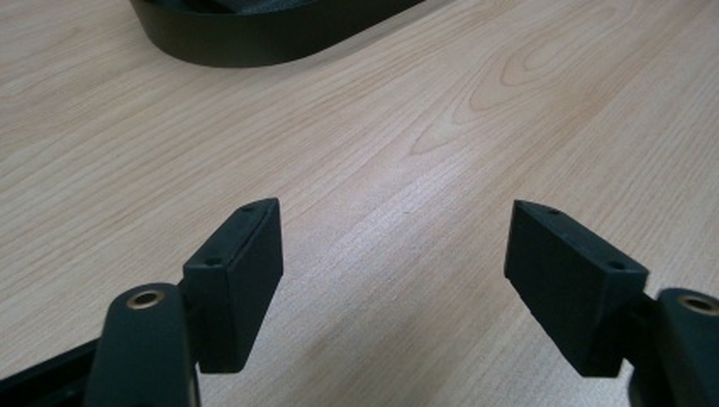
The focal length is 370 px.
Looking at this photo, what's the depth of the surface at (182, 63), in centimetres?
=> 21.2
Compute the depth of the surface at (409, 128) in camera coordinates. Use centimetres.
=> 18.2
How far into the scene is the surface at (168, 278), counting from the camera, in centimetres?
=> 13.5
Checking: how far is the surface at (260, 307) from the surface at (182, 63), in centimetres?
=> 18.5
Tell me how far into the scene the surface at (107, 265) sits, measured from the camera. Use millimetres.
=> 137
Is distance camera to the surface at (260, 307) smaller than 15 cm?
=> Yep.
